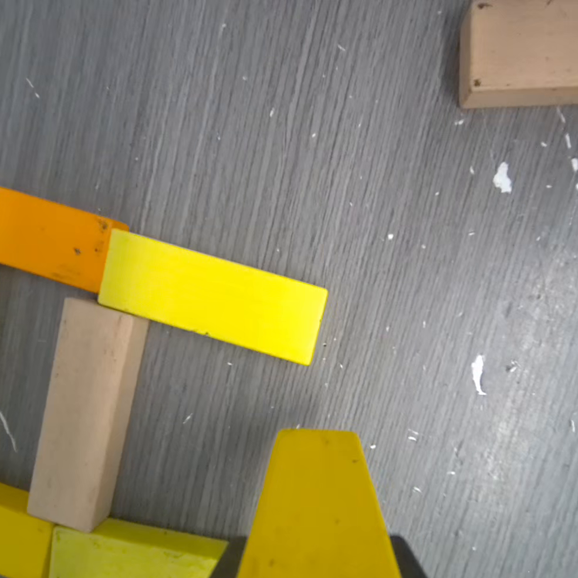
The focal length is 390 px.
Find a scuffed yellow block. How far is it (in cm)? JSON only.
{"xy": [169, 284], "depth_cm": 15.4}
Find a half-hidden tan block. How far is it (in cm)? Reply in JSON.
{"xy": [98, 353], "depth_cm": 15.8}
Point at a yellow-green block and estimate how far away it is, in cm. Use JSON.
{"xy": [142, 568], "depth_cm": 16.2}
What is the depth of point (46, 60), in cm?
16.6
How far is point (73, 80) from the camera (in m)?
0.166
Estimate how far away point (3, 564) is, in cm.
16.4
